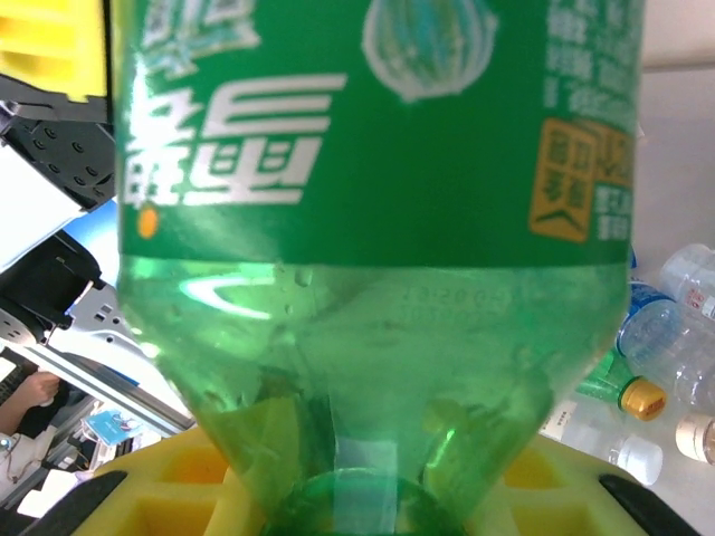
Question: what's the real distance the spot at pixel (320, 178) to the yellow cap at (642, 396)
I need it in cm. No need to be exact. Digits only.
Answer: 38

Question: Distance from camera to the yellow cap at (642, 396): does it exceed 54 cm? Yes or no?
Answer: no

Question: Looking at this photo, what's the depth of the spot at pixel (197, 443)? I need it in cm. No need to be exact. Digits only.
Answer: 7

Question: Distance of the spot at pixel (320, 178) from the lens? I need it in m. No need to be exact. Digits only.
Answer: 0.05

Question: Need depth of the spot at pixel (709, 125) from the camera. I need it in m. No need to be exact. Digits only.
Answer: 0.53

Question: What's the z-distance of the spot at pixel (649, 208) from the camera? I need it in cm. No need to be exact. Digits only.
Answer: 50

